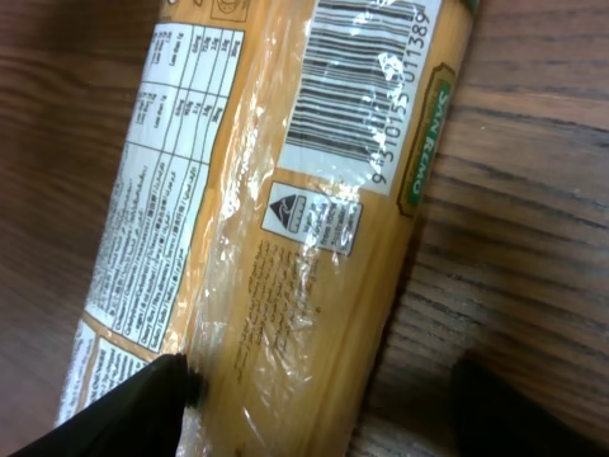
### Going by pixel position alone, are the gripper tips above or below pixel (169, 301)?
Below.

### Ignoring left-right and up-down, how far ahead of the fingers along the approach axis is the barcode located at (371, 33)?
24 mm.

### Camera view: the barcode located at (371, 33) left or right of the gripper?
Right.

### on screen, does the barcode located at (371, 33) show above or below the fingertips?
Above.

